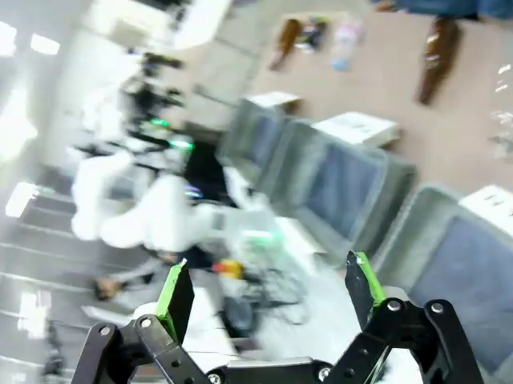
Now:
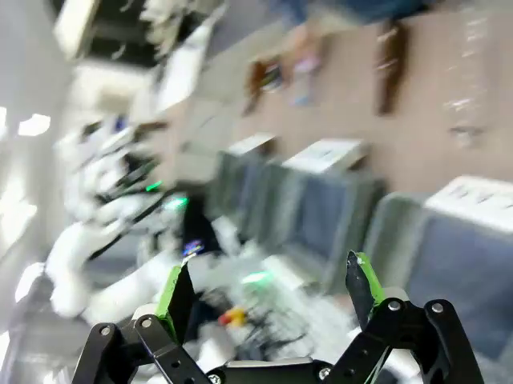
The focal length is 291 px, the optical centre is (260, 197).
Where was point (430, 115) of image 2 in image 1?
[473, 117]
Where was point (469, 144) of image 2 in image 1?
[505, 157]
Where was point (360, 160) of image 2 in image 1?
[391, 142]
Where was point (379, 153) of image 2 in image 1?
[412, 140]
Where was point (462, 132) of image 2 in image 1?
[500, 144]
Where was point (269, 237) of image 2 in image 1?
[282, 196]
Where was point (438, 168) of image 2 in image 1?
[472, 171]
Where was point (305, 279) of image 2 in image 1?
[313, 248]
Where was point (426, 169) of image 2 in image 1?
[459, 168]
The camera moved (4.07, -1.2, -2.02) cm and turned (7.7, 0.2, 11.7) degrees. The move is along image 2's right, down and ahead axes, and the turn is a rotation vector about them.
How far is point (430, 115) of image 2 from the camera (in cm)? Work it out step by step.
Same point in image 1: (473, 117)
Lens distortion: too large to triangulate
Estimated depth ≈ 43.3 cm
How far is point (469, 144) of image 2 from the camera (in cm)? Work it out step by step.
Same point in image 1: (505, 157)
Lens distortion: too large to triangulate
Estimated depth ≈ 36.3 cm
